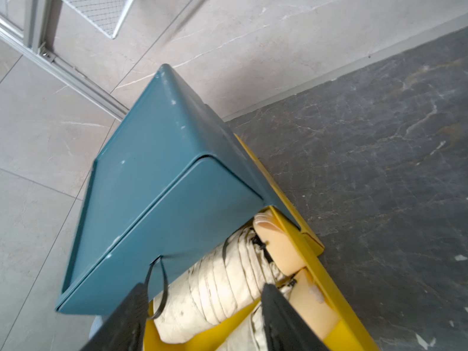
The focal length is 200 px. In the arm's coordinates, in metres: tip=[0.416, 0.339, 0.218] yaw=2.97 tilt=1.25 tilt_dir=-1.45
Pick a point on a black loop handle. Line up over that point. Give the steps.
Black loop handle: pixel (159, 258)
Going straight down, the gripper lands at: (334, 325)
Gap right in the picture ≈ -0.067 m
Gap up in the picture ≈ 0.033 m
Picture right, in the arm's axes = (cos(yaw), sin(yaw)) = (cos(2.97), sin(2.97)) = (-0.985, 0.171)
Picture up, in the arm's axes = (-sin(yaw), cos(yaw)) = (-0.171, -0.985)
Move = gap right × picture right + gap up × picture up = -0.067 × (-0.985, 0.171) + 0.033 × (-0.171, -0.985) = (0.060, -0.044) m
New position = tip + move = (0.416, 0.339) + (0.060, -0.044) = (0.476, 0.295) m
Length of the move = √(0.060² + (-0.044)²) = 0.074 m
Already lined up (within 0.02 m)? 0.074 ≥ 0.02, so no
